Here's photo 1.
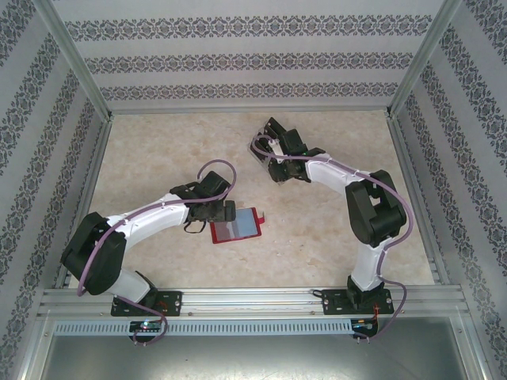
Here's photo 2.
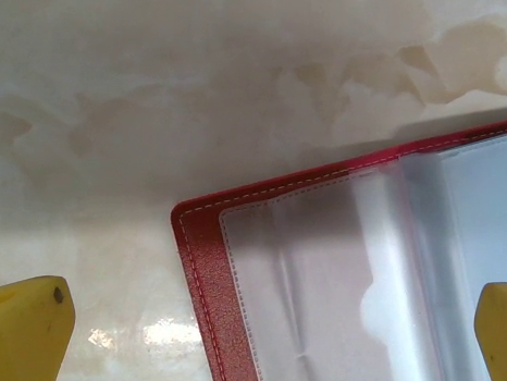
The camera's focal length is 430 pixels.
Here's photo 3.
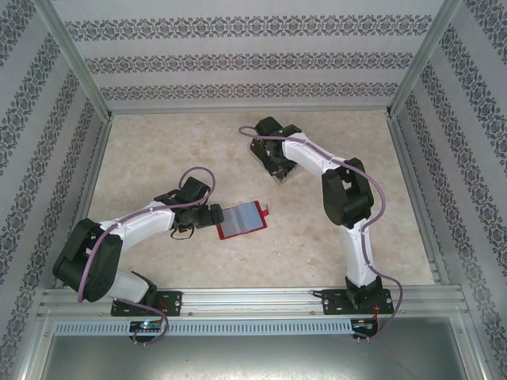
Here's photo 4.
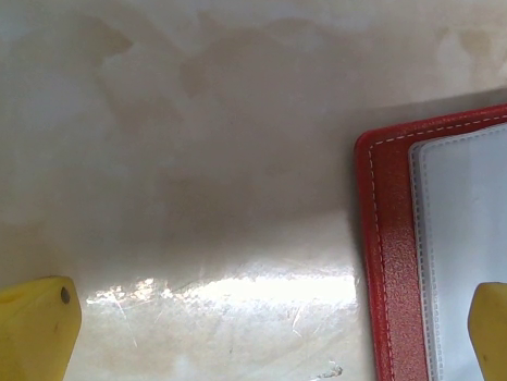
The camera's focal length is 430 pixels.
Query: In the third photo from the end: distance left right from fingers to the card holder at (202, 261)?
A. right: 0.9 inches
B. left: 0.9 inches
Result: B
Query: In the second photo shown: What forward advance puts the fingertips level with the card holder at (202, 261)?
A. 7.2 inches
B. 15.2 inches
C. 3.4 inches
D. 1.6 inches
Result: D
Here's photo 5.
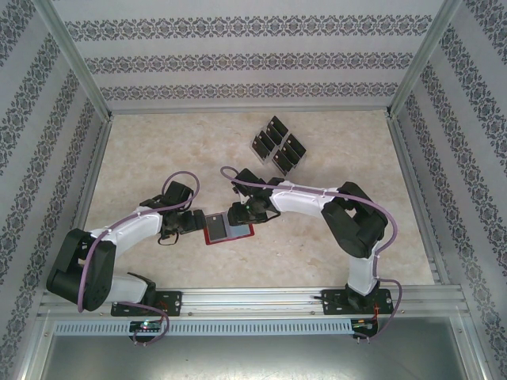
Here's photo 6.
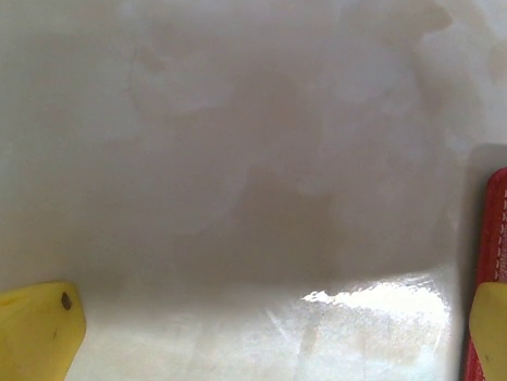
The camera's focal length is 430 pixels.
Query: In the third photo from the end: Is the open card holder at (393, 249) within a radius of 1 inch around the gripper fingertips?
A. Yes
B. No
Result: B
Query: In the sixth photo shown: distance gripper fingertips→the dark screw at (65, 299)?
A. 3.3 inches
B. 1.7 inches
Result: B
